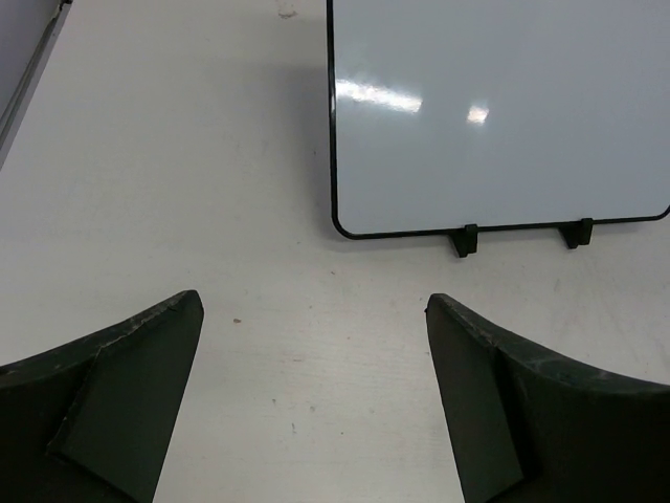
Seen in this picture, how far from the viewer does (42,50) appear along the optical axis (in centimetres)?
48.0

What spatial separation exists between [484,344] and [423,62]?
1.137 feet

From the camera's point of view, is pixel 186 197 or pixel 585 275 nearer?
pixel 186 197

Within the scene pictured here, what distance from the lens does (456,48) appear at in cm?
37.6

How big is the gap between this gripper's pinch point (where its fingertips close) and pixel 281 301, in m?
0.256

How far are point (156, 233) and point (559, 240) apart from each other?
1.480 feet

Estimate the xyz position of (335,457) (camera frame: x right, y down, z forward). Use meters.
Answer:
(0.007, 0.174, 0.353)

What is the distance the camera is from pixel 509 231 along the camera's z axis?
47.5 centimetres

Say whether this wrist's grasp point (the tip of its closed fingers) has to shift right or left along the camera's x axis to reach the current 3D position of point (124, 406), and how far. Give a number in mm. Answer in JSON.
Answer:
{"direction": "left", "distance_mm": 42}

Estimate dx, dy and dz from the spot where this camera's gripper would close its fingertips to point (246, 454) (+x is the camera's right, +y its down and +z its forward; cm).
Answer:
(-6.2, 15.0, 19.4)

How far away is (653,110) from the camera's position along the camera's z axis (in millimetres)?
410

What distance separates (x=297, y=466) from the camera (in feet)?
1.135

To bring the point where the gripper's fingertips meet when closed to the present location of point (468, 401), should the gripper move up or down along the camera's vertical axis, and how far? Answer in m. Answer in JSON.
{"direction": "down", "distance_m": 0.021}

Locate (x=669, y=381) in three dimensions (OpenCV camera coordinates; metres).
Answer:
(0.359, 0.133, 0.427)

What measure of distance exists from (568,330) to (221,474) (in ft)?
1.228

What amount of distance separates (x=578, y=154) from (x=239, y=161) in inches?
14.23

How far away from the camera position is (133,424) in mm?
99

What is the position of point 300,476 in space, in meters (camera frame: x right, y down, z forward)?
(-0.022, 0.186, 0.343)

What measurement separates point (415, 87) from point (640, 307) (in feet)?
1.178

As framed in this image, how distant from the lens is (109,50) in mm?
488

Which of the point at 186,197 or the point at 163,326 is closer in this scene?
the point at 163,326

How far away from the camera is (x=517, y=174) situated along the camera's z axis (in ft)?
1.395

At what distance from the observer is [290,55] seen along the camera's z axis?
1.741 ft

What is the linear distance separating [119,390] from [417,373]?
13.33 inches

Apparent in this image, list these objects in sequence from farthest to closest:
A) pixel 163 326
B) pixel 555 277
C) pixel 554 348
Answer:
pixel 555 277 > pixel 554 348 > pixel 163 326

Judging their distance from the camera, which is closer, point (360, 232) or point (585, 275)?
point (360, 232)

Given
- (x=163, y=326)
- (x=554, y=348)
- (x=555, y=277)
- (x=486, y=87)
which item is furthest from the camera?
(x=555, y=277)
